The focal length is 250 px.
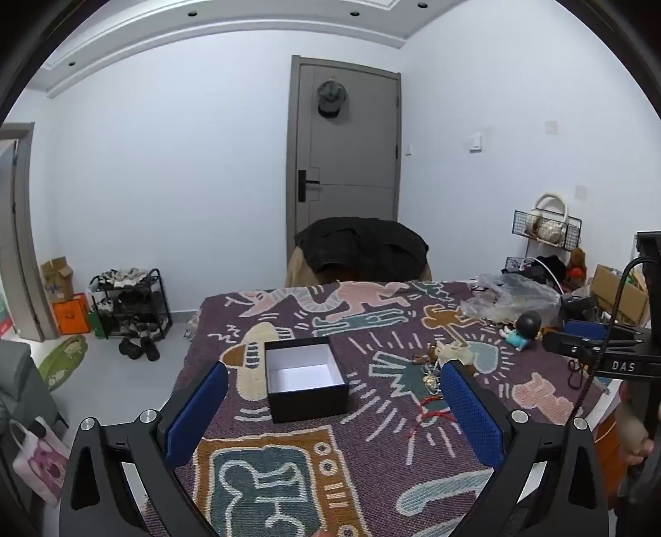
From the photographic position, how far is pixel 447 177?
132.2cm

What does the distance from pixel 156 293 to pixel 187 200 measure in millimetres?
732

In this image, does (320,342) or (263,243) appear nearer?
(320,342)

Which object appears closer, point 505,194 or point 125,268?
point 505,194

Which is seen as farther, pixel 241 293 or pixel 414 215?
pixel 414 215

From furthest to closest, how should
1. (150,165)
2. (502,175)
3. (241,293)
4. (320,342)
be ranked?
(150,165)
(502,175)
(241,293)
(320,342)

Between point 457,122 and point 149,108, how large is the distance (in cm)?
208.4

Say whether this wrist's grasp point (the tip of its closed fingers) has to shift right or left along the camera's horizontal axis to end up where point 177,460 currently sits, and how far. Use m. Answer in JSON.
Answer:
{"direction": "left", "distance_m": 0.052}

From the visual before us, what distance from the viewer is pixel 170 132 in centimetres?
127.9

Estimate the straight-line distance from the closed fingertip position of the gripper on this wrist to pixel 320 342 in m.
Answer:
0.276

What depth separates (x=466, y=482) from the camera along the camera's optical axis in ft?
0.666

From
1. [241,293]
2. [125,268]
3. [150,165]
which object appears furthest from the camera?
[125,268]

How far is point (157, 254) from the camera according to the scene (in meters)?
1.583

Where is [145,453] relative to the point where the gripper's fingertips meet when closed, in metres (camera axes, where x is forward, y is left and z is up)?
(-0.084, 0.055, -0.014)

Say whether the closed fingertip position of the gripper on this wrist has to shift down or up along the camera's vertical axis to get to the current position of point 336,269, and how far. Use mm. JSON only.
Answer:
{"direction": "up", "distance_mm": 96}

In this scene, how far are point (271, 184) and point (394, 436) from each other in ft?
5.672

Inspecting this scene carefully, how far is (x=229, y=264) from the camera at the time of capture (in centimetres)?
178.6

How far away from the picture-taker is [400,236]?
2.965ft

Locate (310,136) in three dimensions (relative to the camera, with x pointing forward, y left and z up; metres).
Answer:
(1.571, 0.155, 1.071)

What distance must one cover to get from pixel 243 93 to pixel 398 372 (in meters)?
1.914

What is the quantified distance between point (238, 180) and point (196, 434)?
1.810 meters

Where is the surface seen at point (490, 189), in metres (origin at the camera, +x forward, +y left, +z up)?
(1.020, -0.781, 0.485)

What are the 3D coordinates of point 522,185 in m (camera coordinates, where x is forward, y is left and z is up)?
(0.821, -0.833, 0.449)

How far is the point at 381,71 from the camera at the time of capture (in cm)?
145.4

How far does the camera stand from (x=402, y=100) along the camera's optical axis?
5.209 ft

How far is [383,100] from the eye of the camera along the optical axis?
157.0 cm

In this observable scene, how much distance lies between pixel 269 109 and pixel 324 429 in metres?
1.880
